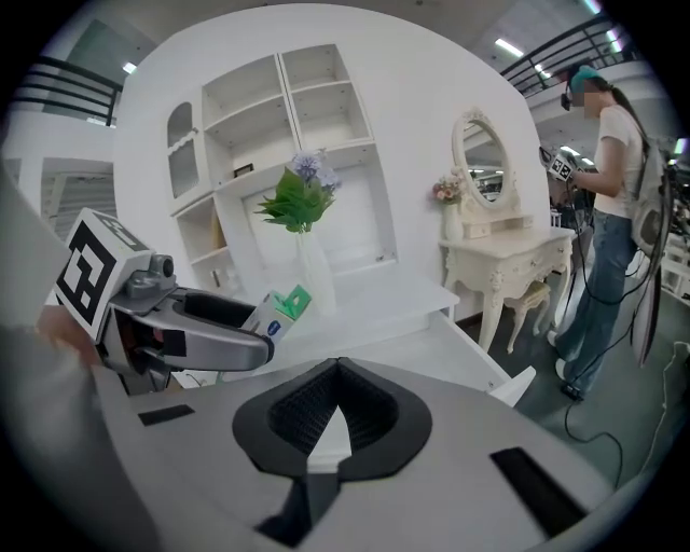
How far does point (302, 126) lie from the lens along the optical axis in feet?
2.200

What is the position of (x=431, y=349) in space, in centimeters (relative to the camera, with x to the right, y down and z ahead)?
(23.1, 19.1, 37.2)

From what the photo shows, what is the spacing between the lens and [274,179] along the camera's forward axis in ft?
2.178

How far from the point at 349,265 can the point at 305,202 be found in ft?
1.593

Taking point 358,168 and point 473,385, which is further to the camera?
point 358,168

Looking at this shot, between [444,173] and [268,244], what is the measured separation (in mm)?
1112

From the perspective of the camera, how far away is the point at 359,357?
0.412m

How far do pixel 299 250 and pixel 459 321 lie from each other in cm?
130.7

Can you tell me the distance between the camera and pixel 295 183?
0.285 metres

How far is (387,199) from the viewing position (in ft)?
2.010

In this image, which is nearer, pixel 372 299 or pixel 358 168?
pixel 372 299

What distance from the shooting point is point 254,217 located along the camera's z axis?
0.804 meters

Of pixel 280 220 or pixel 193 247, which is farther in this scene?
pixel 193 247

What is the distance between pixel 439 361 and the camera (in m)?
0.330

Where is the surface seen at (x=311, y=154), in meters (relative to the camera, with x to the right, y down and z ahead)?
(-0.069, -0.266, 0.305)

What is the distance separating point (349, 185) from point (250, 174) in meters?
0.482

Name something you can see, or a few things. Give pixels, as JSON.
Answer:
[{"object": "box", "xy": [278, 306]}]

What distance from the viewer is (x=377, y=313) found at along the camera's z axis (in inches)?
14.96
